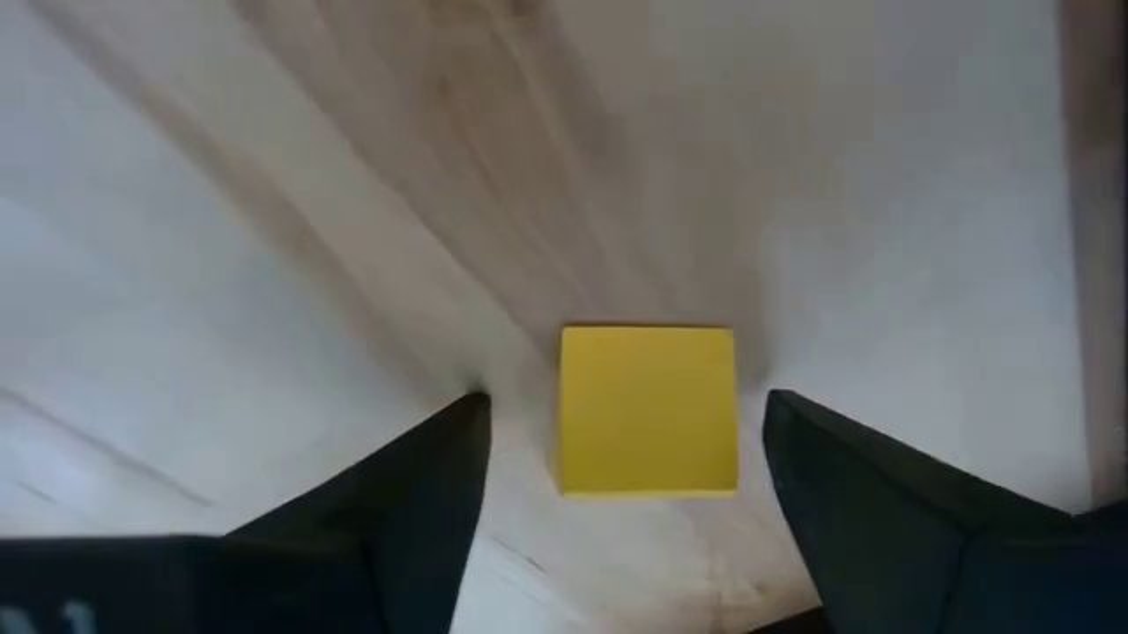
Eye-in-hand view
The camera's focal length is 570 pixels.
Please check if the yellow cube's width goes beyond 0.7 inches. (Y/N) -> Y
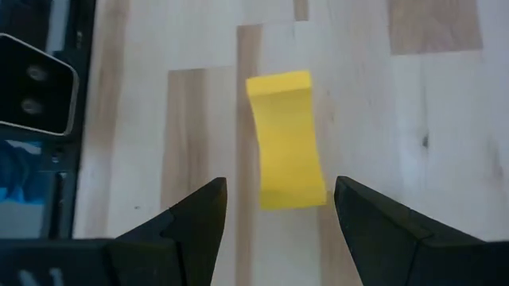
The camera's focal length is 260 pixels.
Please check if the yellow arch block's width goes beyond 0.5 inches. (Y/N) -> Y
